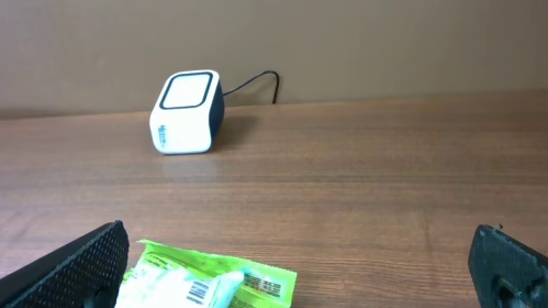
[request] First claim: the white box-shaped scanner near 188,110 is not nearer the camera than the green packet near 264,293. Second claim: the green packet near 264,293 is not nearer the camera than the white box-shaped scanner near 188,110. Which is mistaken, the first claim or the second claim?
1. the second claim 2. the first claim
[reply] 1
[request] Flicking between left and right images of a stereo camera here, which would appear to jump less: the white box-shaped scanner near 188,110 or the green packet near 264,293?
1. the white box-shaped scanner 2. the green packet
[reply] 1
[request] If the image is covered over from the top downward, is the green packet near 264,293 hidden before the white box-shaped scanner near 188,110?
1. yes 2. no
[reply] 2
[request] In the camera's view, which way, right or left, should the white box-shaped scanner near 188,110 be pushed to move it toward the gripper?
1. left 2. right
[reply] 2
[request] Turning the picture 90 degrees clockwise into portrait, which half would hold the white box-shaped scanner near 188,110, the bottom or top?
1. bottom 2. top
[reply] 2
